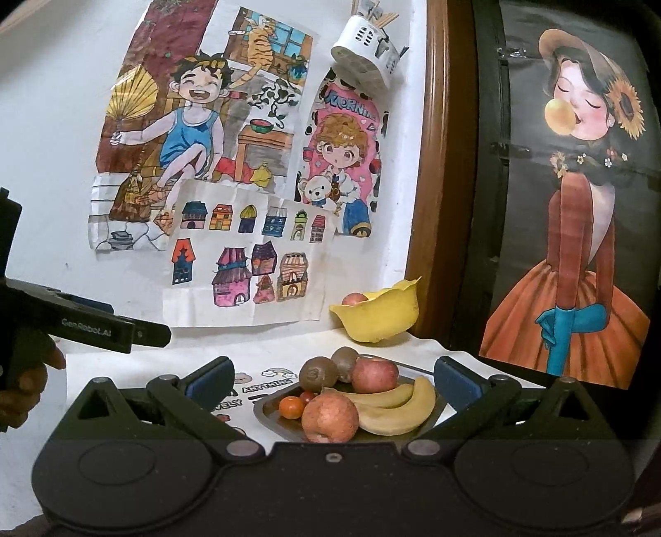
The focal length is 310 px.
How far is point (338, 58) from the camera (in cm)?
58.0
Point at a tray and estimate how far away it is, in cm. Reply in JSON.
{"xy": [290, 429], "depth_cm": 35.1}
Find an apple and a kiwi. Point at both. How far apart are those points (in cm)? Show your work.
Apple: pixel (372, 375), depth ≈ 43.4 cm
Kiwi: pixel (317, 374), depth ≈ 41.1 cm
Offset across the image ≈ 7.9 cm
Depth offset = 43.4 - 41.1 = 2.3 cm
Total distance = √(offset across the image² + depth offset²) = √(7.9² + 2.3²) = 8.2 cm
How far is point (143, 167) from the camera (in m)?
0.409
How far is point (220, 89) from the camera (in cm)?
45.6
